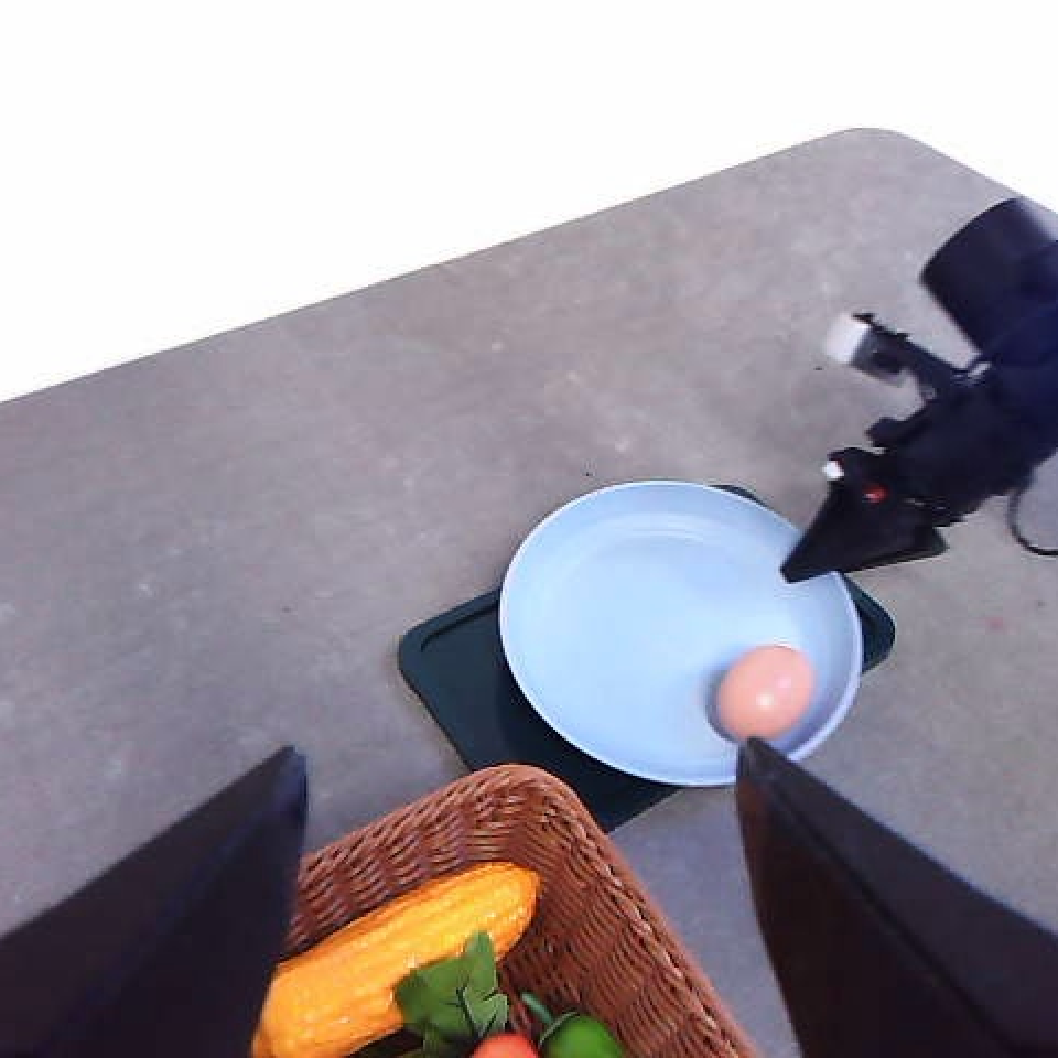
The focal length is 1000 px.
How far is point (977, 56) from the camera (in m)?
1.15
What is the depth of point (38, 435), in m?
0.73
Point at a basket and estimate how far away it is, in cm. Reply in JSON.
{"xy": [600, 953], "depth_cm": 44.4}
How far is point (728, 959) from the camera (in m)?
0.48
